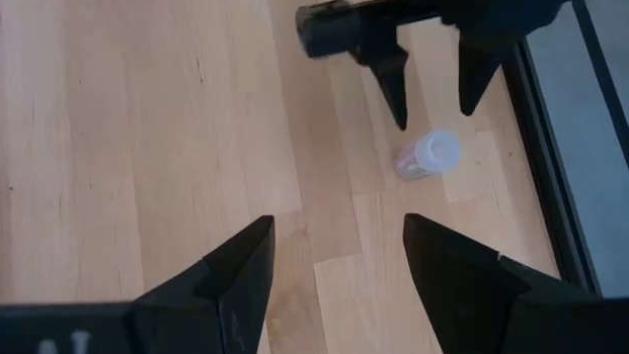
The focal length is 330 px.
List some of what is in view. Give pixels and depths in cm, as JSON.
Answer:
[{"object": "black frame rail", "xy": [551, 147], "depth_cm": 32.8}]

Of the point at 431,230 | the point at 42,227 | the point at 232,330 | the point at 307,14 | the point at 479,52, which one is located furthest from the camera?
the point at 42,227

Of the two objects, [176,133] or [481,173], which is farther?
[481,173]

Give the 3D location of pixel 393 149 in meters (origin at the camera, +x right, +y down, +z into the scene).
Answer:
(0.078, -0.027, 0.324)

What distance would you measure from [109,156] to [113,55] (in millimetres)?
95

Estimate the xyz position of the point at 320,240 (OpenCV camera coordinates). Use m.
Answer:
(0.006, 0.057, 0.298)

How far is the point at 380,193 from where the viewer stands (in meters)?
0.31

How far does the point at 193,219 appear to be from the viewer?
0.28 m

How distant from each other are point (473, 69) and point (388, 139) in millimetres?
104

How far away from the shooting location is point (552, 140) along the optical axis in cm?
32.8

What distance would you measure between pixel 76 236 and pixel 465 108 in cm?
33.1

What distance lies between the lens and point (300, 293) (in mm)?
287

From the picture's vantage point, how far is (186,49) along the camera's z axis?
1.014 ft

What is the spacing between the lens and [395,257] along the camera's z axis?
0.30 meters

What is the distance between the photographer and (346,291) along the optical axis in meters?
0.29

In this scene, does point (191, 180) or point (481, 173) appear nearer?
point (191, 180)

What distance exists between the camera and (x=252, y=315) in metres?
0.08

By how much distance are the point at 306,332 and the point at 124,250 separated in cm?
16.9
